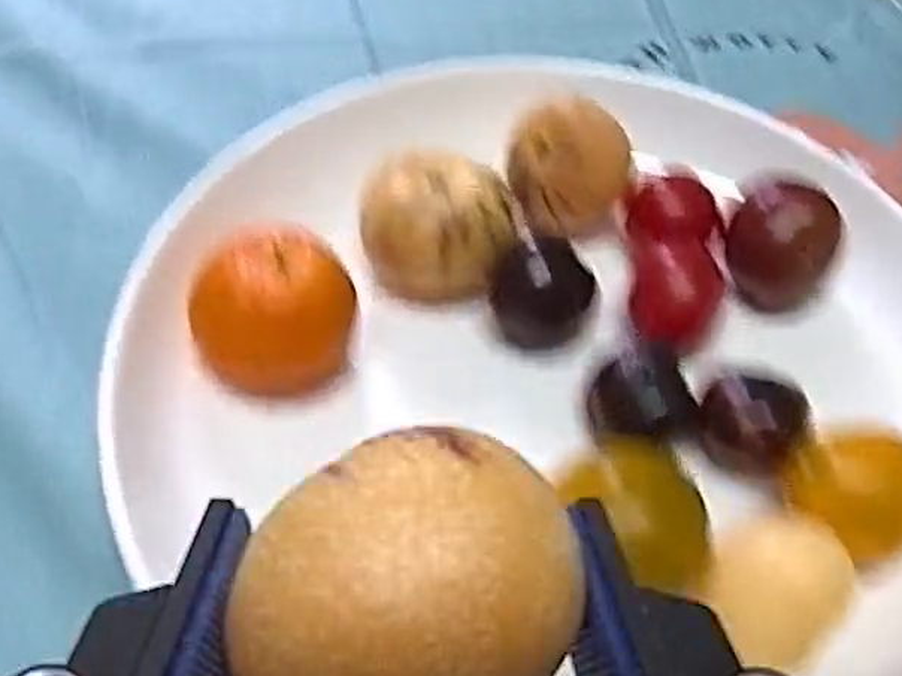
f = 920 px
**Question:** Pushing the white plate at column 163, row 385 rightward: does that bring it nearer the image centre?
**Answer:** yes

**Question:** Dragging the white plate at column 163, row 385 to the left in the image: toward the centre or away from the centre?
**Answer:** away from the centre

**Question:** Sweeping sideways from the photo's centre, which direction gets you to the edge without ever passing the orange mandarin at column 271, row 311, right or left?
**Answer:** right

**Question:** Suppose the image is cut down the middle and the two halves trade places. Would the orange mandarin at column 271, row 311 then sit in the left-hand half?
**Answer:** no

